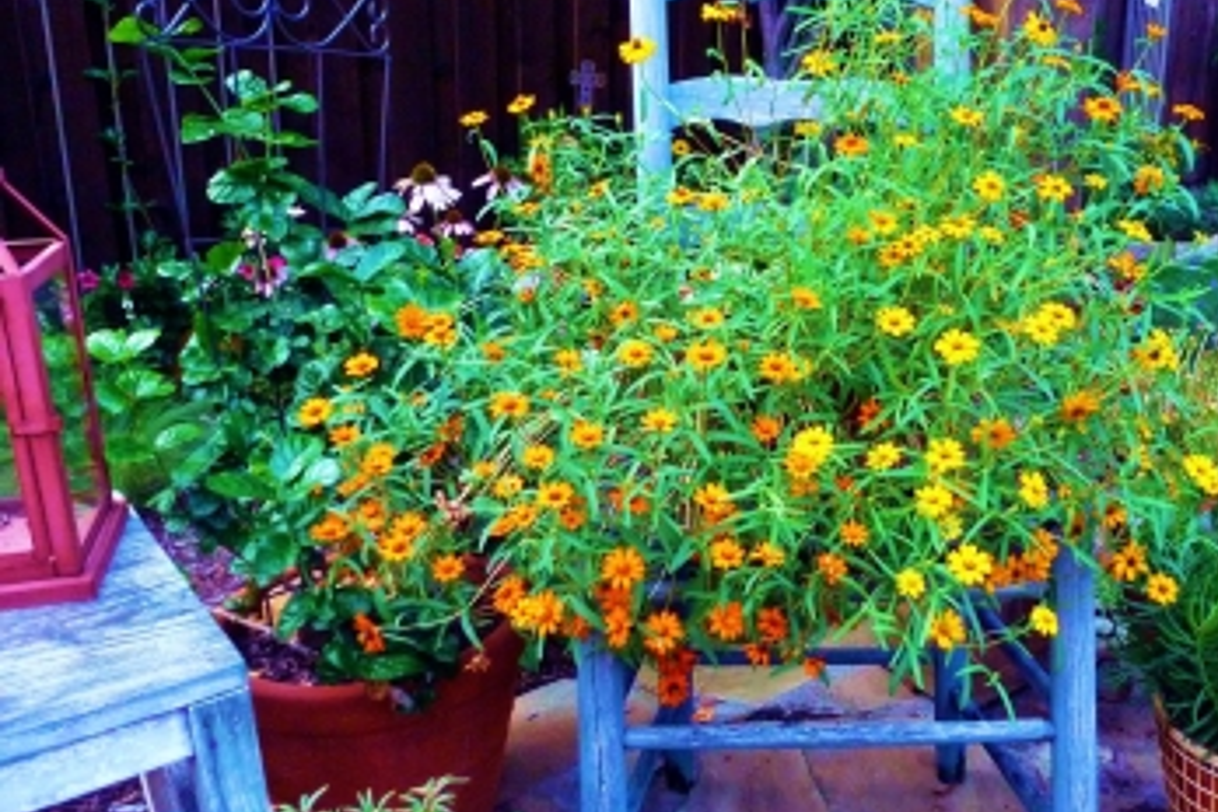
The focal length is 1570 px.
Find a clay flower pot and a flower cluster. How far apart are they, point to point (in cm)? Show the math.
Clay flower pot: pixel (390, 736), depth: about 164.5 cm
Flower cluster: pixel (789, 365), depth: about 141.8 cm
Gap in the image plane: about 56.9 cm
Depth gap = 164.5 - 141.8 = 22.7 cm
Straight-line distance = sqrt(gap in the image plane^2 + depth gap^2) = sqrt(56.9^2 + 22.7^2) = 61.3 cm
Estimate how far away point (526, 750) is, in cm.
199.4
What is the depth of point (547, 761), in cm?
197.2
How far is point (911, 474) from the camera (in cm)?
139.9
